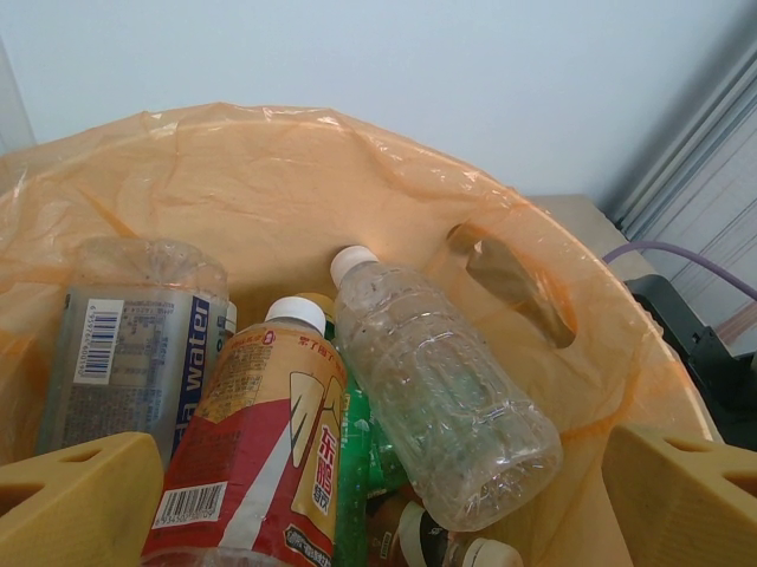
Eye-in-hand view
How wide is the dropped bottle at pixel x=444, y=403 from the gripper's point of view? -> About 5.8 cm
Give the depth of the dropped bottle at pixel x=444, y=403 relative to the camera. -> About 18.2 cm
